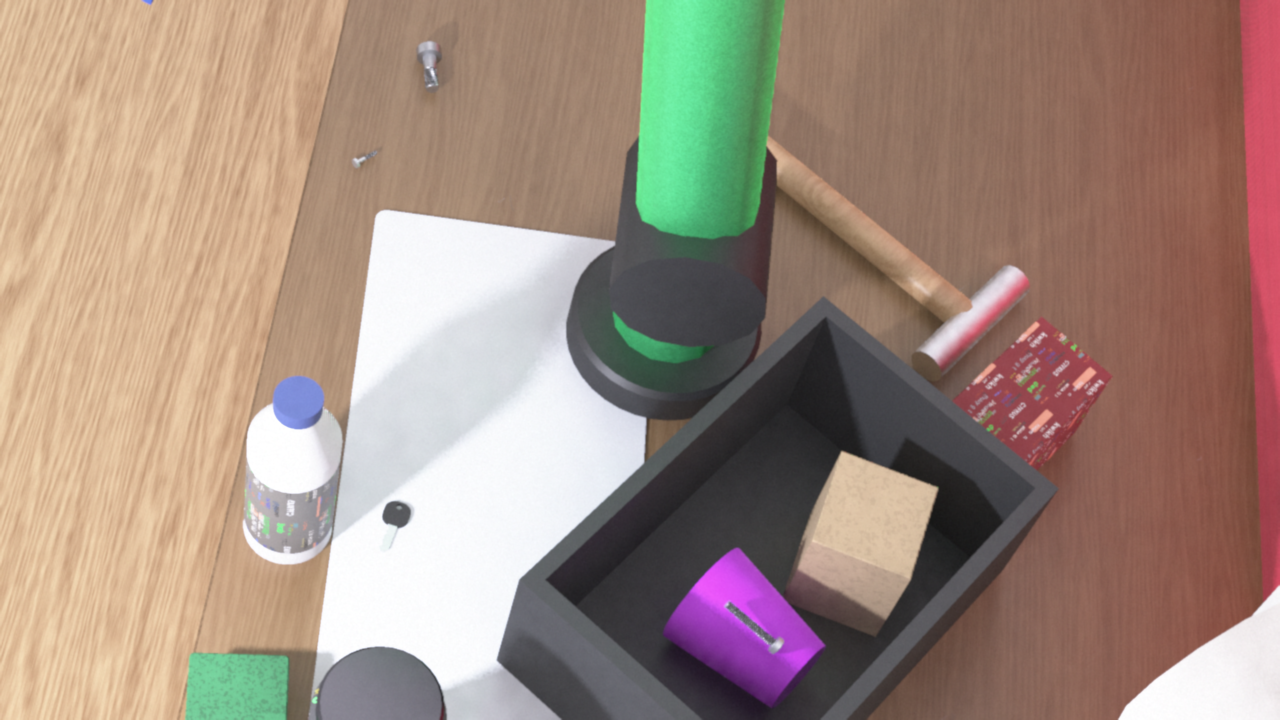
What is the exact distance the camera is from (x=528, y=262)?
164.6 cm

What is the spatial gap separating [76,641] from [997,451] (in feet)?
3.786

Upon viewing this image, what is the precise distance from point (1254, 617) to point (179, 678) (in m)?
1.564

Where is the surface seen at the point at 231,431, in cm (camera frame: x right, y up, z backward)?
(-43.5, -7.6, -244.4)

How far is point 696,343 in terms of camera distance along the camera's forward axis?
1.526 m

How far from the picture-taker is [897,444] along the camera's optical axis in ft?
5.095

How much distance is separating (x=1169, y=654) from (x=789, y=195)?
43.3 cm

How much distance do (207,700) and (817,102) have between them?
0.683 metres

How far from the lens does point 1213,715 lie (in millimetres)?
904

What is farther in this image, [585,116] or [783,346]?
[585,116]

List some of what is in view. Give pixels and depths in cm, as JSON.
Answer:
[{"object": "bolt", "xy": [430, 61], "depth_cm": 171.0}, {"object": "key", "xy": [393, 521], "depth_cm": 151.7}]

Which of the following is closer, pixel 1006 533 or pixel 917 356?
pixel 1006 533

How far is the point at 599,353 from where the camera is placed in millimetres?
1574

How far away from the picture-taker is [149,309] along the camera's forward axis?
250.4 centimetres

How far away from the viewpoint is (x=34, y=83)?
2.634 metres

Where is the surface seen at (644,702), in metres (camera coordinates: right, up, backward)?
(0.003, -0.204, -1.365)

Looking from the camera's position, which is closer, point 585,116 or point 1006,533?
point 1006,533

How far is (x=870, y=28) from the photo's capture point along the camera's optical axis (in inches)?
71.65
